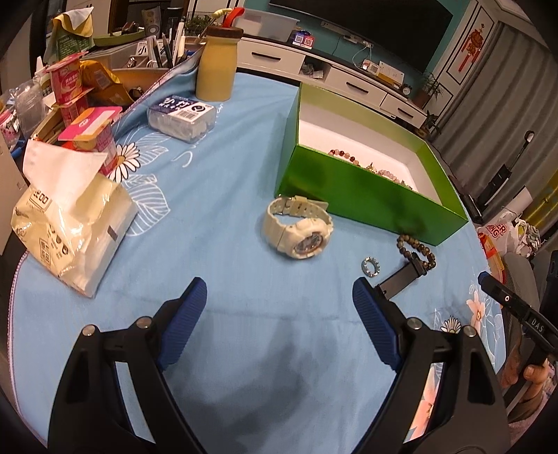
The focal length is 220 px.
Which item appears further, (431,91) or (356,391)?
(431,91)

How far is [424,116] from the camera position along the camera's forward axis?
1689 mm

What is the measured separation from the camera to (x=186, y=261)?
0.550 ft

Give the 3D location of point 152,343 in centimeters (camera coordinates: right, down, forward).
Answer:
(-4.8, 4.4, 6.2)

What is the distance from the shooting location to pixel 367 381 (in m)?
0.149

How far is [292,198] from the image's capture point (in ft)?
0.707

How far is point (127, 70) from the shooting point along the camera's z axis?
223mm

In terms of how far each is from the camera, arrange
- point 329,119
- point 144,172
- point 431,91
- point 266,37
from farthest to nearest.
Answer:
point 431,91, point 266,37, point 329,119, point 144,172

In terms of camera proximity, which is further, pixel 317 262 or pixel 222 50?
pixel 222 50

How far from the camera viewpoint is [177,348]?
0.073 metres

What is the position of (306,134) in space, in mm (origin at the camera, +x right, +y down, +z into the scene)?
(46, -153, 330)

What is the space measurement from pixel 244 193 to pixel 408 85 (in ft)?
8.062

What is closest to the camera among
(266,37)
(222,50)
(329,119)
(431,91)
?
(222,50)

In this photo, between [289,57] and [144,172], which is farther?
[289,57]

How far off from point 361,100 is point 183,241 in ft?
6.794

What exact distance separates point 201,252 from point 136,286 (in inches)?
2.57

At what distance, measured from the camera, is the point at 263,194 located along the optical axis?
232 millimetres

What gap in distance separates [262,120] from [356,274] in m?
0.267

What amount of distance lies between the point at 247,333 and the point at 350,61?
2315 mm

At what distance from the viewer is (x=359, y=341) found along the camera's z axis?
170 millimetres

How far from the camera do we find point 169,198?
0.636 feet

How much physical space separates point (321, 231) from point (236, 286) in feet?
0.277

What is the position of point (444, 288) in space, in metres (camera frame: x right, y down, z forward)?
(0.245, 0.093, 0.239)
